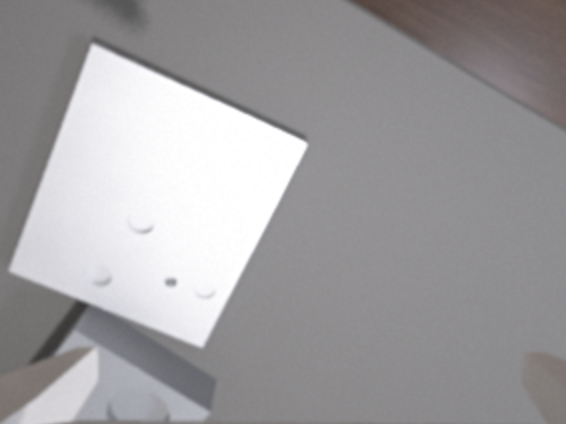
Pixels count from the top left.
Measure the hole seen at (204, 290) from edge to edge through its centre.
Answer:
around 1.4 cm
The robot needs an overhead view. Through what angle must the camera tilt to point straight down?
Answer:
around 23°
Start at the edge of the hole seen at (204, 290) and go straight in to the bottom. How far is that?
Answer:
around 0.3 cm
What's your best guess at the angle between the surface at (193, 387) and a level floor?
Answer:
around 89°
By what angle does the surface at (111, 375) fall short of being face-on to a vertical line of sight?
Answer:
around 0°
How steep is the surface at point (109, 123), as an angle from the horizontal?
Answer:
around 0°
